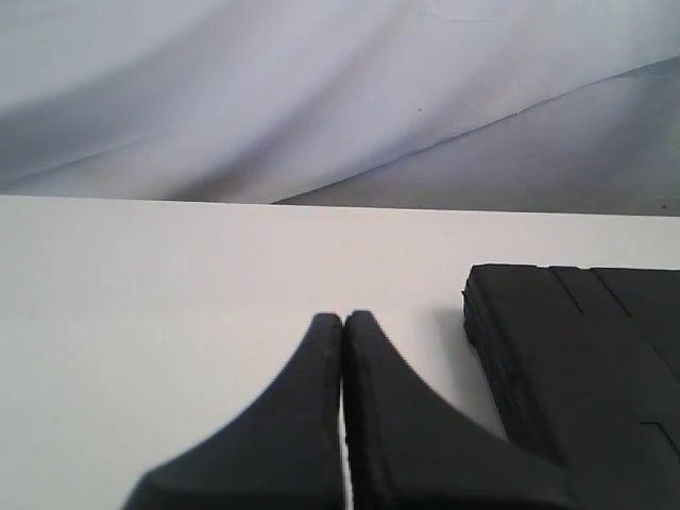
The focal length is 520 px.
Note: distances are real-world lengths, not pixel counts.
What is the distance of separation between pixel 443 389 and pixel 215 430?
0.581ft

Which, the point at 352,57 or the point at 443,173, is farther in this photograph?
the point at 443,173

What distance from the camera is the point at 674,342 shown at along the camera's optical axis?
38.7cm

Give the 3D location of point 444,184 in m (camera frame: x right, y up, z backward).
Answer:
(0.200, 0.089, -0.982)

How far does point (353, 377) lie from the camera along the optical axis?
95 mm

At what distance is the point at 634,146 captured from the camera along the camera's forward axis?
38.15 inches

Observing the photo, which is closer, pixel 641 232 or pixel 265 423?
pixel 265 423

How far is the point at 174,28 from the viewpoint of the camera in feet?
2.75

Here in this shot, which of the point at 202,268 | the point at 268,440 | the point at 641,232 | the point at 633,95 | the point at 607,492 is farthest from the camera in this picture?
the point at 633,95

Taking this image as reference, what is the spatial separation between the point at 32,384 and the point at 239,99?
1.952ft

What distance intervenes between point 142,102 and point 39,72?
0.537 ft

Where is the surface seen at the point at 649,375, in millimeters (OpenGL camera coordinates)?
(209, -97, -355)

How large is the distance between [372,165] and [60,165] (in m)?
0.55

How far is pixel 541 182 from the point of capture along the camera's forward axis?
987mm

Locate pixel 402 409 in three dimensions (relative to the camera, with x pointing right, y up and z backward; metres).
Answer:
(0.009, -0.026, -0.075)

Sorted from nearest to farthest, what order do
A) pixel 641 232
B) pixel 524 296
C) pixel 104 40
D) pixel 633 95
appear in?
pixel 524 296 < pixel 641 232 < pixel 104 40 < pixel 633 95

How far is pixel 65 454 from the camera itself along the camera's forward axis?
1.164 ft

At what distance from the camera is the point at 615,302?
1.414 feet

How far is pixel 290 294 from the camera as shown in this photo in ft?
1.72

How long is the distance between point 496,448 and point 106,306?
0.50 m

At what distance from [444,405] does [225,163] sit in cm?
90.5

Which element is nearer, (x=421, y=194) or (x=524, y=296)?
(x=524, y=296)

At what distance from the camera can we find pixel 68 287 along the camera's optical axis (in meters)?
0.52
